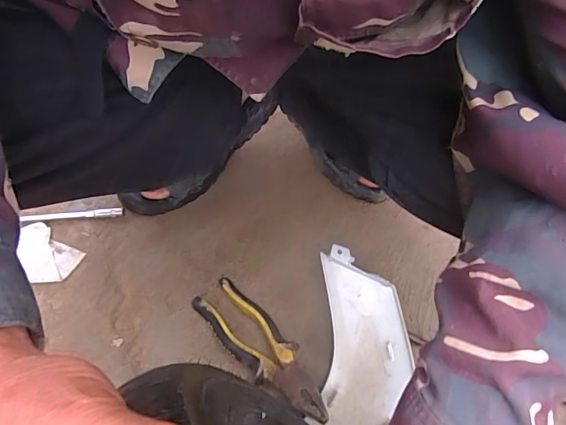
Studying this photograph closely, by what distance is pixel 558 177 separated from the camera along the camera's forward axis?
207 mm

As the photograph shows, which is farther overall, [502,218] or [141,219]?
[141,219]

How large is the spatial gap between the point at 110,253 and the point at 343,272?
0.961ft

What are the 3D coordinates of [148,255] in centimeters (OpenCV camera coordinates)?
(-16.7, 5.2, 55.5)

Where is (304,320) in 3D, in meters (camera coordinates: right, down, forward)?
(0.028, 0.126, 0.515)

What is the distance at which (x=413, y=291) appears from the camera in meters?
0.54

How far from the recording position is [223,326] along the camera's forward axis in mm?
482

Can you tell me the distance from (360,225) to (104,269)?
1.101 feet

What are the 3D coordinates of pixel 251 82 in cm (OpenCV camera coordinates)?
(-2.6, -11.5, 36.2)

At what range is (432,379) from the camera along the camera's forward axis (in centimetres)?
25.2

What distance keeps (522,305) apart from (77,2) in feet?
1.03

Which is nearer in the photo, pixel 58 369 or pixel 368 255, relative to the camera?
pixel 58 369

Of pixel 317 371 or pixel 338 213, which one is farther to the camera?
pixel 338 213

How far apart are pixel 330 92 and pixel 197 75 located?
0.571 feet

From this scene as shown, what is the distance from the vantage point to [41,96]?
0.35m

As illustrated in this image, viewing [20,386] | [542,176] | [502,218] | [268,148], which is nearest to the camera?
[20,386]

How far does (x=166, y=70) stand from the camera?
1.185ft

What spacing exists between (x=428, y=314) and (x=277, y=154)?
33.7cm

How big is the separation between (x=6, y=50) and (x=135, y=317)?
1.016 ft

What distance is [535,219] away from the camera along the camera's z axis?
0.23 meters

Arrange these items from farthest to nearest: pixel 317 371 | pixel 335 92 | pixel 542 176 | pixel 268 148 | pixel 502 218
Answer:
pixel 268 148, pixel 317 371, pixel 335 92, pixel 502 218, pixel 542 176

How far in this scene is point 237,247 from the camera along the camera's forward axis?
0.57 meters

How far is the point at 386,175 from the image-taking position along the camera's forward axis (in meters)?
0.42
